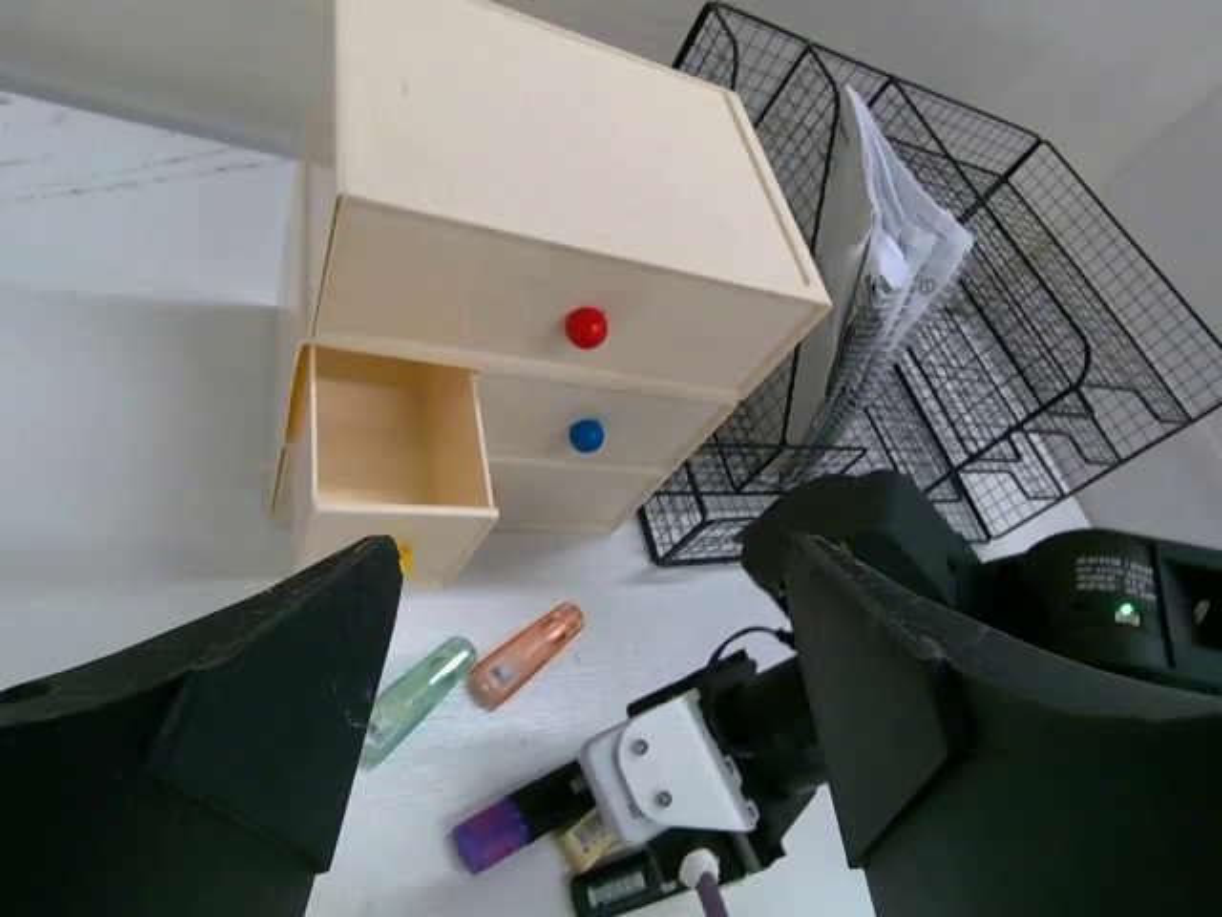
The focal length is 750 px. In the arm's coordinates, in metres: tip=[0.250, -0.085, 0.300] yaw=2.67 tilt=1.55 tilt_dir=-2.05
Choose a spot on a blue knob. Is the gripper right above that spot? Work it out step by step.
Blue knob: pixel (587, 434)
Going straight down, the gripper lands at: (343, 836)
Error right in the image ≈ 0.070 m
Error up in the image ≈ 0.183 m
Image right, in the arm's axes = (cos(yaw), sin(yaw)) = (cos(2.67), sin(2.67)) = (-0.891, 0.454)
Image up, in the arm's axes = (-sin(yaw), cos(yaw)) = (-0.454, -0.891)
Move = error right × image right + error up × image up = 0.070 × (-0.891, 0.454) + 0.183 × (-0.454, -0.891) = (-0.145, -0.131) m
New position = tip + move = (0.250, -0.085) + (-0.145, -0.131) = (0.105, -0.216) m
Length of the move = √((-0.145)² + (-0.131)²) = 0.195 m
Lined up (within 0.02 m)? 0.195 ≥ 0.02, so no
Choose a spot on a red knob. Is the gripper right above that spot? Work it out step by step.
Red knob: pixel (587, 323)
Going straight down, the gripper lands at: (343, 836)
Error right in the image ≈ 0.034 m
Error up in the image ≈ 0.171 m
Image right, in the arm's axes = (cos(yaw), sin(yaw)) = (cos(2.67), sin(2.67)) = (-0.891, 0.454)
Image up, in the arm's axes = (-sin(yaw), cos(yaw)) = (-0.454, -0.891)
Move = error right × image right + error up × image up = 0.034 × (-0.891, 0.454) + 0.171 × (-0.454, -0.891) = (-0.108, -0.137) m
New position = tip + move = (0.250, -0.085) + (-0.108, -0.137) = (0.142, -0.222) m
Length of the move = √((-0.108)² + (-0.137)²) = 0.174 m
Lined up (within 0.02 m)? 0.174 ≥ 0.02, so no
